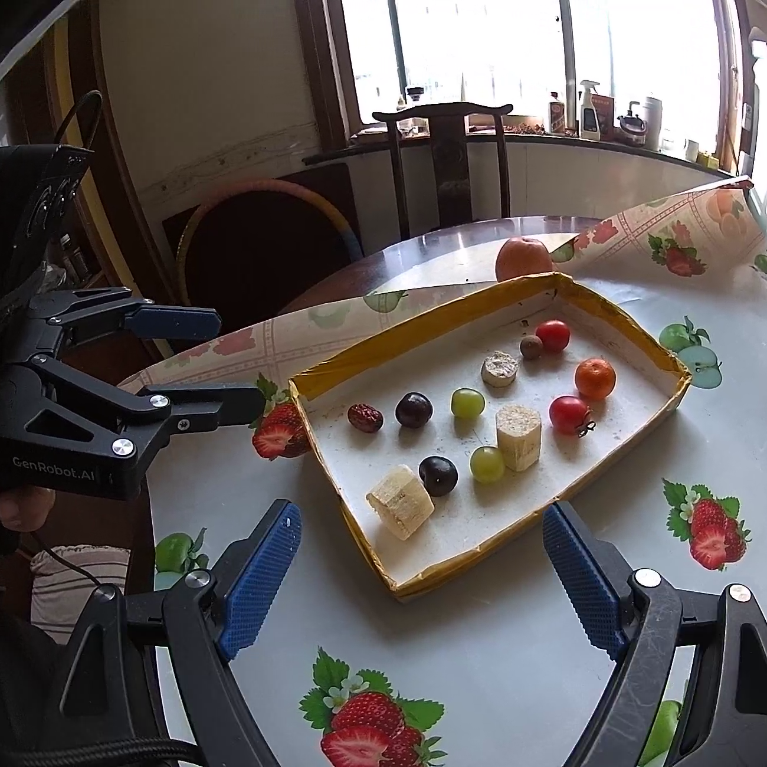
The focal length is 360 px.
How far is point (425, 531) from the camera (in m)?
0.23
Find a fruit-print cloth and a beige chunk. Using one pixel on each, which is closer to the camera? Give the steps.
Fruit-print cloth: at (493, 643), depth ≈ 17.2 cm
Beige chunk: at (402, 501), depth ≈ 20.4 cm
Compare the depths: 17.2 < 20.4
Answer: fruit-print cloth
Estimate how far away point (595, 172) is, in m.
1.04
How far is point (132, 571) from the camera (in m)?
0.23
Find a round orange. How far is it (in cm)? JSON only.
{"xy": [595, 376], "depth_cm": 27.2}
